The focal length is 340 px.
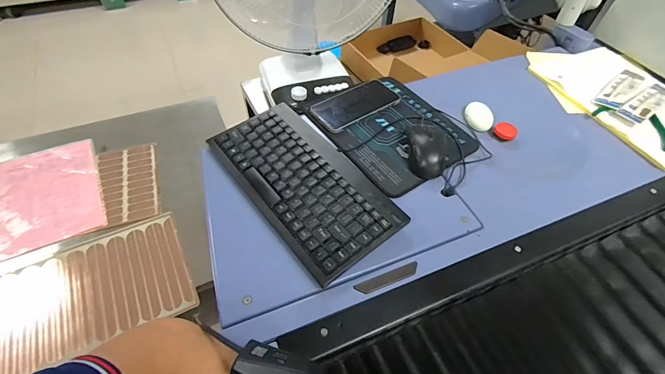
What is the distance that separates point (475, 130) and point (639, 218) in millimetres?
278

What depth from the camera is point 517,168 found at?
566 millimetres

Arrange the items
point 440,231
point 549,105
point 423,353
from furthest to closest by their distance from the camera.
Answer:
point 549,105
point 440,231
point 423,353

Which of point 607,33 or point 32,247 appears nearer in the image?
point 32,247

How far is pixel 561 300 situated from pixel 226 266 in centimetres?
41.9

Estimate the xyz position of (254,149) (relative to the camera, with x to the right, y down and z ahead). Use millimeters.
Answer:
(-117, -57, 518)

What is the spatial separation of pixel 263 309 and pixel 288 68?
857 mm

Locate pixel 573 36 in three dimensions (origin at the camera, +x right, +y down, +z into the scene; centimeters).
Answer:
(56.4, -35.2, 80.4)

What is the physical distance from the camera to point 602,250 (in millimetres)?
470

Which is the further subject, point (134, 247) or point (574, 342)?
point (134, 247)

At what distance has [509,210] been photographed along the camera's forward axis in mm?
499

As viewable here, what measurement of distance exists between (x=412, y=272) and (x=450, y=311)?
61mm

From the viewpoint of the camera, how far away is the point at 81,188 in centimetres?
82.4

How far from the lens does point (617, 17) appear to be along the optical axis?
0.774 meters

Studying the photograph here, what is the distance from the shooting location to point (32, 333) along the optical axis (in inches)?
25.14

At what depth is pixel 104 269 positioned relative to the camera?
0.707 m

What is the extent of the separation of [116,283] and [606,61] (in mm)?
1141

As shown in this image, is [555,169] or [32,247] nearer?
[555,169]

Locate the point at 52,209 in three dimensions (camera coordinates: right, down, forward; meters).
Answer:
(-0.631, 0.052, 0.776)

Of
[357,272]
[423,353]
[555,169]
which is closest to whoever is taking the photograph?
[423,353]

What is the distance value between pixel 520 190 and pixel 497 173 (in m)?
0.043

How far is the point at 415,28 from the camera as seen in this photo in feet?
4.291

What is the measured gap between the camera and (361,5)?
0.884 metres
